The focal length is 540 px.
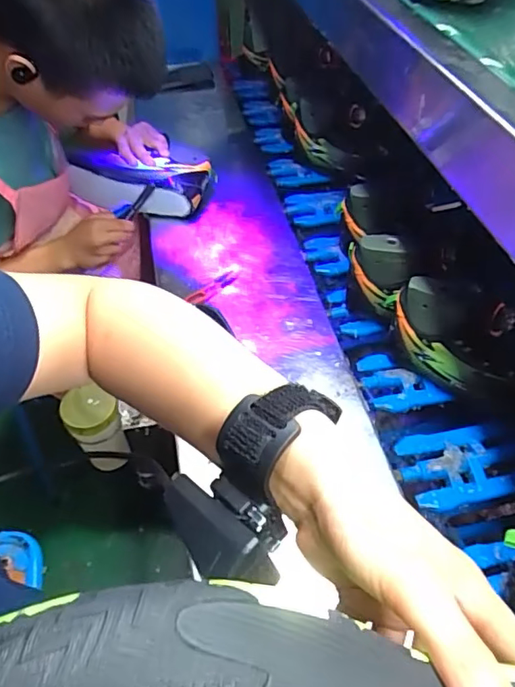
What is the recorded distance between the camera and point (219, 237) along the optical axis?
0.922m

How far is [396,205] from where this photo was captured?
0.853 meters

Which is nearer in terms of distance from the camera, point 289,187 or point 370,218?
point 370,218

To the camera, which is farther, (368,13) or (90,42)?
(90,42)

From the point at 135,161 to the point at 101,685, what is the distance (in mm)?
905

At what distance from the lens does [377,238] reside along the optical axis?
744 millimetres

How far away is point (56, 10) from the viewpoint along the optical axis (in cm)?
61.3

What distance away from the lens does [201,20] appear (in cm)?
140.3

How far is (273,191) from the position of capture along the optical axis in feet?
3.489

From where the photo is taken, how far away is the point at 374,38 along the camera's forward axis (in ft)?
1.850

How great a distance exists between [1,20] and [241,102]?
76.9 centimetres

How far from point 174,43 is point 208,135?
29.8cm

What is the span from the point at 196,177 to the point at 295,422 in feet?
2.565

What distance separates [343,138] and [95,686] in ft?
3.478

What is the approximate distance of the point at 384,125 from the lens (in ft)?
3.316

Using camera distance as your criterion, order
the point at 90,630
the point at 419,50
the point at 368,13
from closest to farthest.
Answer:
the point at 90,630 → the point at 419,50 → the point at 368,13

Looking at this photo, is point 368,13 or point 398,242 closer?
point 368,13

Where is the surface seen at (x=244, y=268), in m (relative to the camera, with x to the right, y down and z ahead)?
(-0.020, -0.120, 0.858)

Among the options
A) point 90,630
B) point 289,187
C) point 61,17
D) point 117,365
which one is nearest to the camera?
point 90,630

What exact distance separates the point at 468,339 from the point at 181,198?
0.530 metres

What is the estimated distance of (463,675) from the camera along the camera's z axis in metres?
0.174

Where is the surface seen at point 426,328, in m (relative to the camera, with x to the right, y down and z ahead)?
(0.220, -0.020, 0.696)

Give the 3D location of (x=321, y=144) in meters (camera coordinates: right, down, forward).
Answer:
(0.129, -0.399, 1.064)
